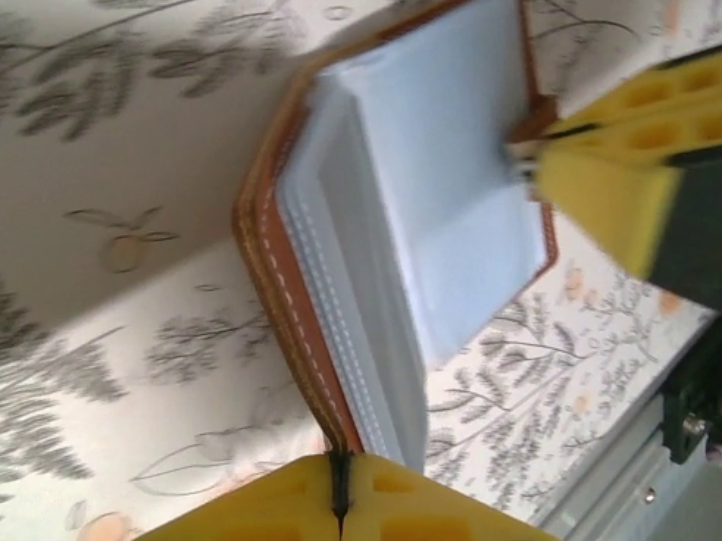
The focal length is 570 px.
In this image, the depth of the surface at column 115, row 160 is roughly 11.2 cm.
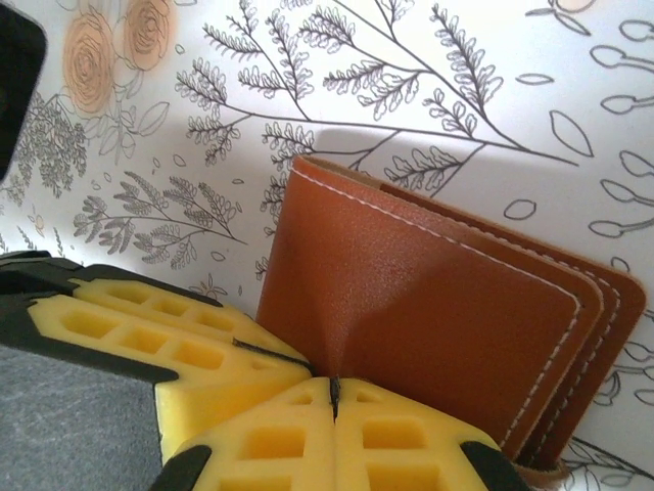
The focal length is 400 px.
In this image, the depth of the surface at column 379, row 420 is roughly 7.0 cm.
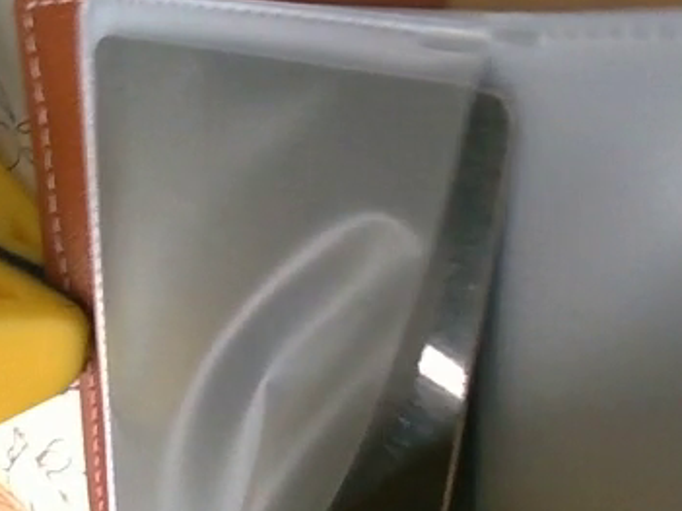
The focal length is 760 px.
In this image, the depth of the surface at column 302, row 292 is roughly 8.1 cm.
